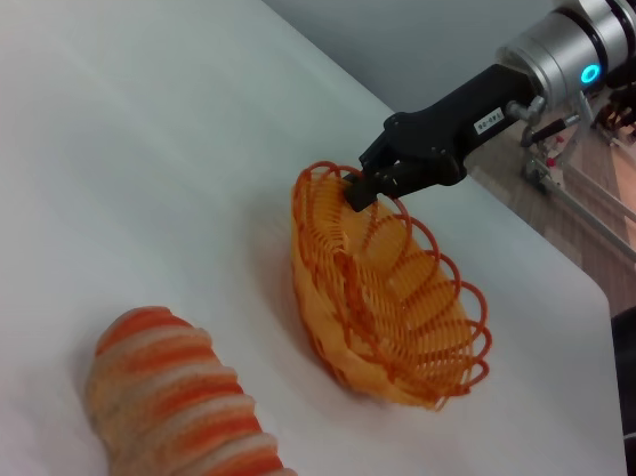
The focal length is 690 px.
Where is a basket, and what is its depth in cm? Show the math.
Position in the image: (388, 324)
Opposite edges: (292, 198), (459, 395)
Size in the image = sqrt((459 - 292)^2 + (395 - 198)^2) = 258 px
Actual size ≈ 14.6 cm
Distance from the camera = focal length * actual size / size in the image = 690 * 14.6 / 258 = 39.0 cm
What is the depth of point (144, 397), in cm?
26.6
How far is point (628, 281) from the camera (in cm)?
265.6
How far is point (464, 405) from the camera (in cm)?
44.1
